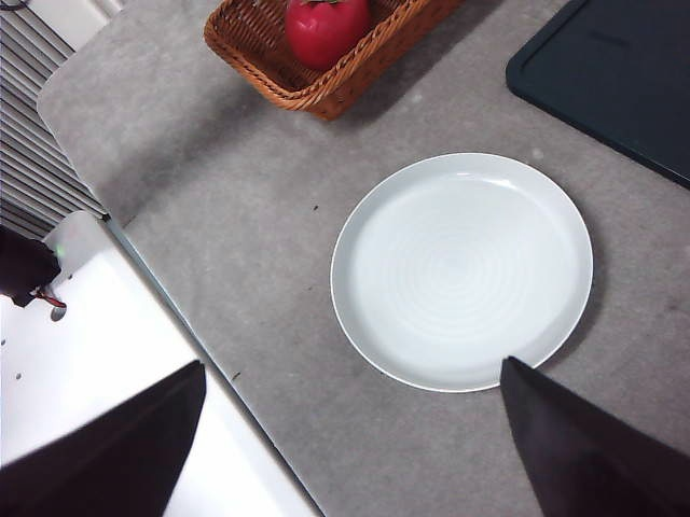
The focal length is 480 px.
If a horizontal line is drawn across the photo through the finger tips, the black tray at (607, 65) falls above it.
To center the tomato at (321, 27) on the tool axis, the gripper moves 1 inch left and 4 inches up.
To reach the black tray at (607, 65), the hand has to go right.
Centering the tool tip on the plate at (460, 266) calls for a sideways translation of 3 inches right.
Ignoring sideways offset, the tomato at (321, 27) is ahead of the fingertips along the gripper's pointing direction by 15 inches.
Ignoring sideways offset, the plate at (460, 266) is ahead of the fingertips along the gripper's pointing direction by 9 inches.
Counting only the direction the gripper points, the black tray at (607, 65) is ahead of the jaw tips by 12 inches.
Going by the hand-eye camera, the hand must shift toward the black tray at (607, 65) up.
